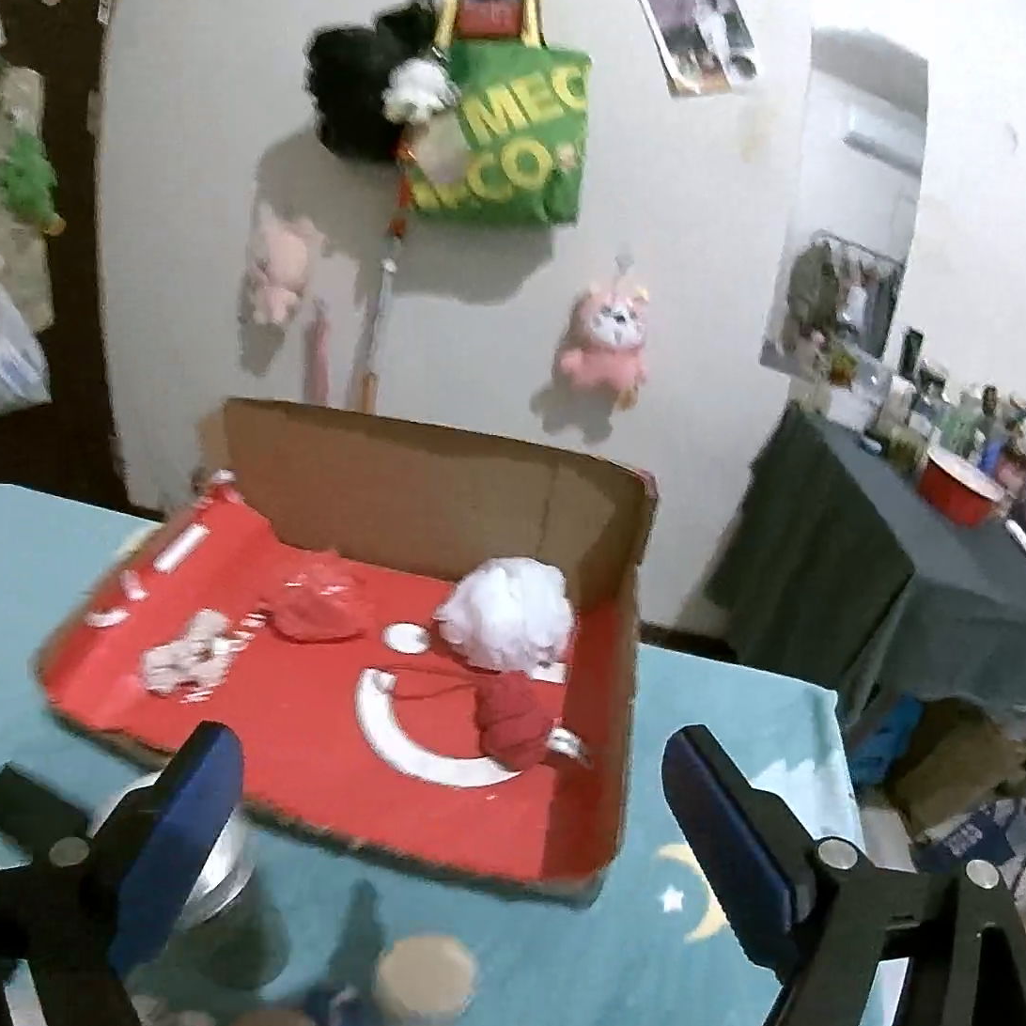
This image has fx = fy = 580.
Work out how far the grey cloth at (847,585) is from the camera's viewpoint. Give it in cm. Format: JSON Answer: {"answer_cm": 70.2}
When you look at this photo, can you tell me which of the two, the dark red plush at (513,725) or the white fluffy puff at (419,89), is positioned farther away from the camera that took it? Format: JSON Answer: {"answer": "white fluffy puff"}
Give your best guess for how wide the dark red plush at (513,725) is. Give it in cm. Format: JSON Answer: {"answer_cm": 4.5}
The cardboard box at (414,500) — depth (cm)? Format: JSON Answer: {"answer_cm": 45.5}
